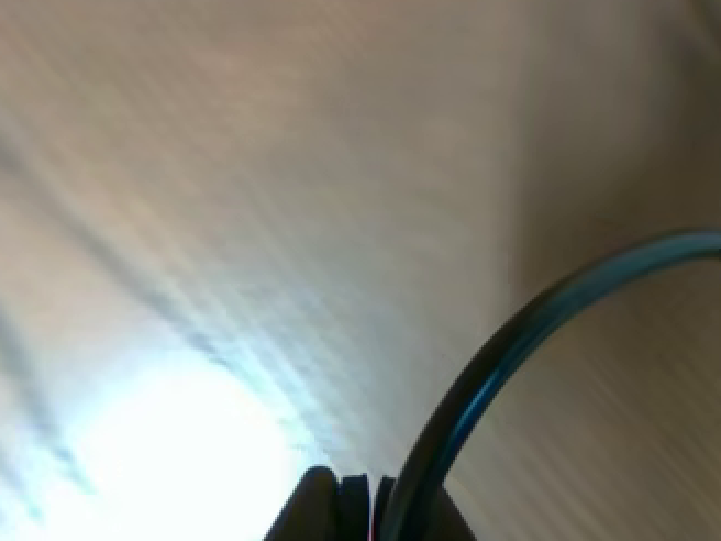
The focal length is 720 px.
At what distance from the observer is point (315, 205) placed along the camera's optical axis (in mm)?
235

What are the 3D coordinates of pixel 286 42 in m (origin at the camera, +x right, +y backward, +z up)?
(-0.024, -0.237, 0.076)

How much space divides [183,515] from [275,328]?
69mm

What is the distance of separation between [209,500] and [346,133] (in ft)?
0.422

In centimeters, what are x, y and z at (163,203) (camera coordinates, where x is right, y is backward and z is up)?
(-6.5, -23.9, 2.2)

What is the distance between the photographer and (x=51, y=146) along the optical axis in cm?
24.2

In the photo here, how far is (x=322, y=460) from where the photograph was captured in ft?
0.767

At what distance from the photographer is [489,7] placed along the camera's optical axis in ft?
0.762

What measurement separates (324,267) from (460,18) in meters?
0.093

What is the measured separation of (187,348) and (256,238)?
0.043m

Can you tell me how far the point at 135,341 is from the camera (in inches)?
9.40

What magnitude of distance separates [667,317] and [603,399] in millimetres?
33

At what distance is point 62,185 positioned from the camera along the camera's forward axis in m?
0.241

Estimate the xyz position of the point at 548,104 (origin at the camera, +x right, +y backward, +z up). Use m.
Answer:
(0.061, -0.230, 0.054)

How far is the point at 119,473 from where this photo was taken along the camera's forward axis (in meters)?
0.239

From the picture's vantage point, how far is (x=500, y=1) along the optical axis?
0.232 m

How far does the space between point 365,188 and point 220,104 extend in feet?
0.184

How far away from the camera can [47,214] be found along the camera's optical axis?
0.242 meters
